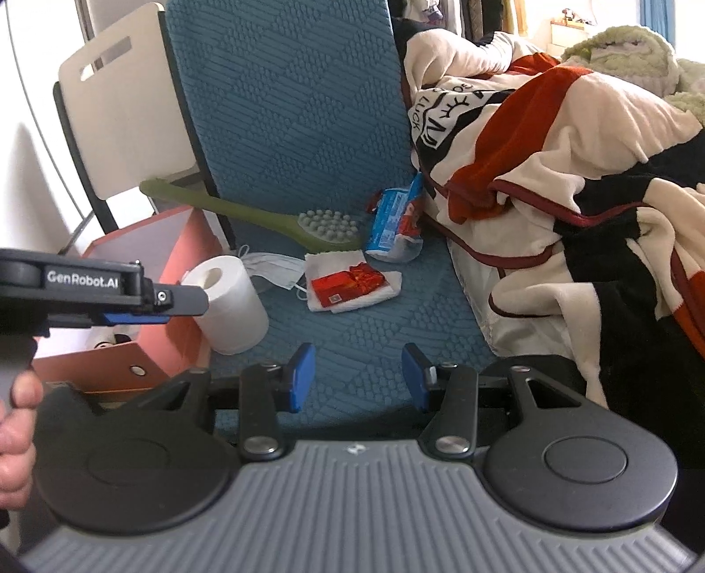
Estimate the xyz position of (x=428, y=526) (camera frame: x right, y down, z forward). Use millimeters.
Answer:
(11, 38, 37)

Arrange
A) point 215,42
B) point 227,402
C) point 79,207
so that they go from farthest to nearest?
1. point 79,207
2. point 215,42
3. point 227,402

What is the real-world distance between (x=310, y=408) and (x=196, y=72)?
0.515m

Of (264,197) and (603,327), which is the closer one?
(603,327)

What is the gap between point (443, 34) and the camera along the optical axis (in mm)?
401

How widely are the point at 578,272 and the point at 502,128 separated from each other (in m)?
0.169

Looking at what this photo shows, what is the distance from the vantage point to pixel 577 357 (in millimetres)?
196

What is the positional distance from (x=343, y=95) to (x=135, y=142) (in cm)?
39.8

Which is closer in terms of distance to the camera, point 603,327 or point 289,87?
point 603,327

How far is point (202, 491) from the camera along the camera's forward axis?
41 mm

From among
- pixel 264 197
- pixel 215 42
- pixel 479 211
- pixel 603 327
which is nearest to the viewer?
pixel 603 327

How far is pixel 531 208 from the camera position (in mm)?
261

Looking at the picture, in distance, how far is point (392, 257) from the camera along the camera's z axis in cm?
47.5

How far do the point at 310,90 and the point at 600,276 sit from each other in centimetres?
46.3

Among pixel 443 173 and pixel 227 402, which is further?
pixel 443 173

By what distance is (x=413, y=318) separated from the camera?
0.414m

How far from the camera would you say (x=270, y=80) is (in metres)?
0.435

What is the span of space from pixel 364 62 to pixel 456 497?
52.8 centimetres

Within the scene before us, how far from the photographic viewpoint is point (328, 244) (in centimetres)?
49.0

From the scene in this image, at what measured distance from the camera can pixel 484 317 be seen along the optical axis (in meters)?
0.366

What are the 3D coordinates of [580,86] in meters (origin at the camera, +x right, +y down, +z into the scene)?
(0.228, -0.189, 0.231)

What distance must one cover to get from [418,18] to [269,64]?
113.1 centimetres

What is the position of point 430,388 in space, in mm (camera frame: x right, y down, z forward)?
(22, 34, 89)
